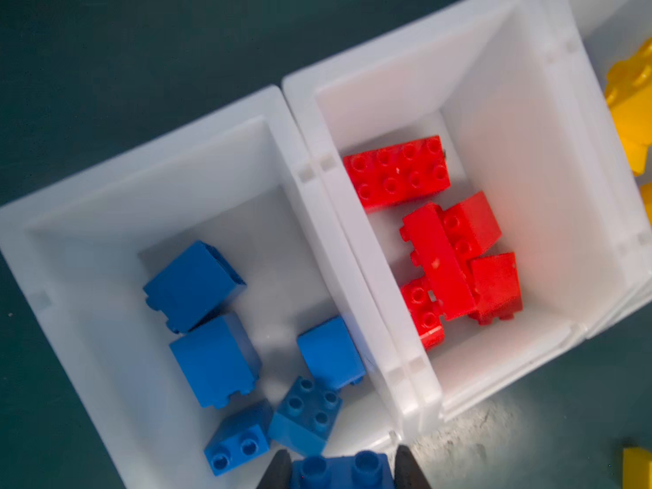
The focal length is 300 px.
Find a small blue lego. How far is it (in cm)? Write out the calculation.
Position in the image: (327, 347)
Opposite edges: (317, 325), (344, 385)
Size in pixels = sqrt((344 - 317)^2 + (385 - 325)^2) = 66 px
Real size ≈ 3.9 cm
Distance = focal length * real size / size in pixels = 300 * 3.9 / 66 = 17.7 cm
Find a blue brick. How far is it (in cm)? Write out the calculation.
Position in the image: (198, 284)
Opposite edges: (170, 263), (214, 314)
Size in pixels = sqrt((214 - 170)^2 + (314 - 263)^2) = 67 px
Real size ≈ 3.5 cm
Distance = focal length * real size / size in pixels = 300 * 3.5 / 67 = 15.7 cm
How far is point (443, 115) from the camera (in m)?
0.201
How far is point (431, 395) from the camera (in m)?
0.130
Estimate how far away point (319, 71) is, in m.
0.123
